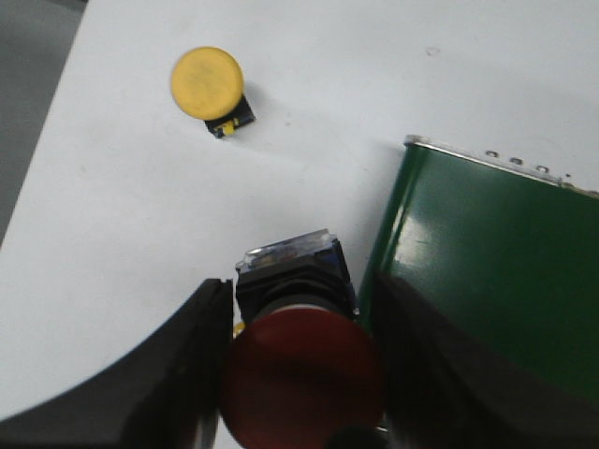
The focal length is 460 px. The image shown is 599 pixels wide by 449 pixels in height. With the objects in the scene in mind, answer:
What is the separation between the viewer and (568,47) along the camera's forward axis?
12.25 inches

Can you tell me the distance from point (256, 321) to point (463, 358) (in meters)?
0.04

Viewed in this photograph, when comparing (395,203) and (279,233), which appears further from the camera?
(279,233)

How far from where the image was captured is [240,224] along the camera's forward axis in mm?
314

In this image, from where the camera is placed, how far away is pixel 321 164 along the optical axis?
313 millimetres

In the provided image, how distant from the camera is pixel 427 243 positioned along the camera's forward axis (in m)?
0.24

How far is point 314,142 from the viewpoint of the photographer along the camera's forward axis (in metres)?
0.31

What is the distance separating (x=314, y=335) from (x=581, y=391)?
0.709 ft

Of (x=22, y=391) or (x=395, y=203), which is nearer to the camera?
(x=395, y=203)

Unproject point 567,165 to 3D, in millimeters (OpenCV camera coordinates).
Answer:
(179, -26, 311)

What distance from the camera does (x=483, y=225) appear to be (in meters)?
0.24

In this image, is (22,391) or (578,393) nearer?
(578,393)

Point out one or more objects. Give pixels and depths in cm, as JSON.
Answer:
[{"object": "yellow button", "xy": [207, 82], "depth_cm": 24.0}, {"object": "red button", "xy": [302, 373], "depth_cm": 9.8}]

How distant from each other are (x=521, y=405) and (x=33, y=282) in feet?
1.09

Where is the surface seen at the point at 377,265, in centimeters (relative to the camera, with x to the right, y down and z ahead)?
(4.2, 3.3, 24.8)

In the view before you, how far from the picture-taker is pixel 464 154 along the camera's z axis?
0.24 metres

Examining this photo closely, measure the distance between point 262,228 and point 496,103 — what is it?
18.0cm

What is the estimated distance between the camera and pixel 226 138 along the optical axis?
31.4 centimetres
